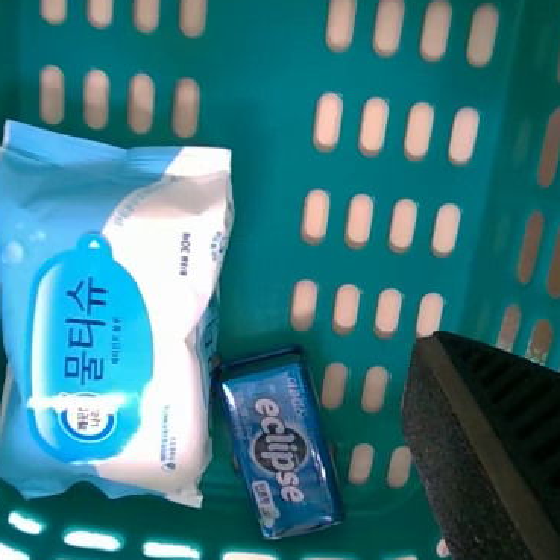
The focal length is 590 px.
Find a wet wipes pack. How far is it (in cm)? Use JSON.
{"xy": [110, 234], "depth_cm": 19.8}
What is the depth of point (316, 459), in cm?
24.5
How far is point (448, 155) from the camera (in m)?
0.233
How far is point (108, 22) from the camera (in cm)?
22.5
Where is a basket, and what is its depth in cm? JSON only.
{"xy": [468, 128], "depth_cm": 23.1}
